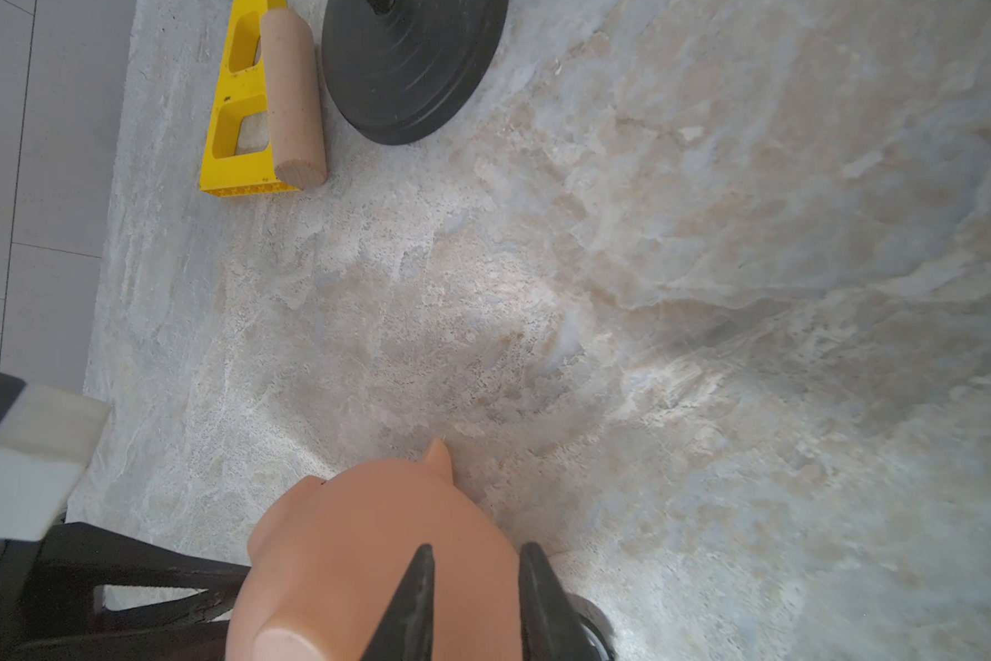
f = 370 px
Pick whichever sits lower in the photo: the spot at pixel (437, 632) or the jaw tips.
the spot at pixel (437, 632)
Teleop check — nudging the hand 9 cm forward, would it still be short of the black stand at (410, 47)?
yes
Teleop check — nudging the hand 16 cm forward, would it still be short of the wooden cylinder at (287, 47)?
yes
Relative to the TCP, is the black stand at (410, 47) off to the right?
no
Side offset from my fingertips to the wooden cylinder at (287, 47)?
11.8 cm left
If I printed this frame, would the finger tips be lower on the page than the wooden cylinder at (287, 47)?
yes
